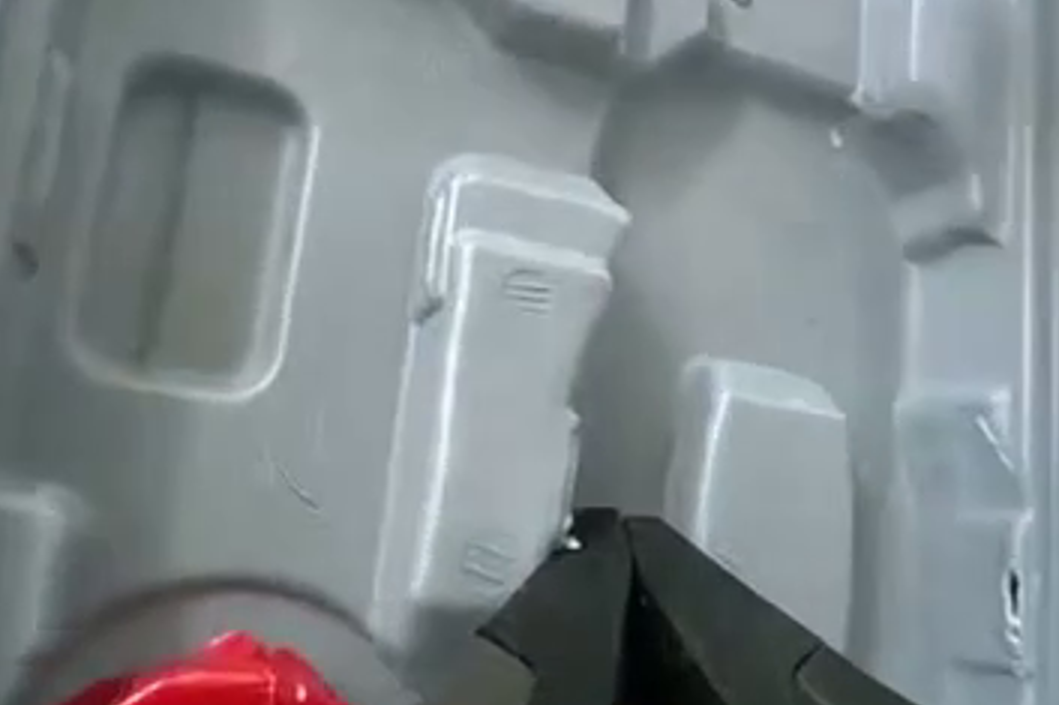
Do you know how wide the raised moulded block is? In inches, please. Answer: 0.7 in.
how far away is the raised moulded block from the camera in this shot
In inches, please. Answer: 3.8 in.
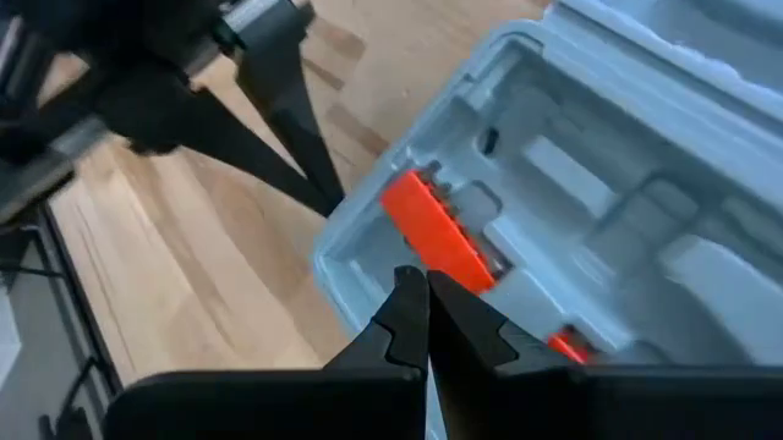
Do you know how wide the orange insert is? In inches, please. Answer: 0.7 in.
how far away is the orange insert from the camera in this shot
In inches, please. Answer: 5.6 in.
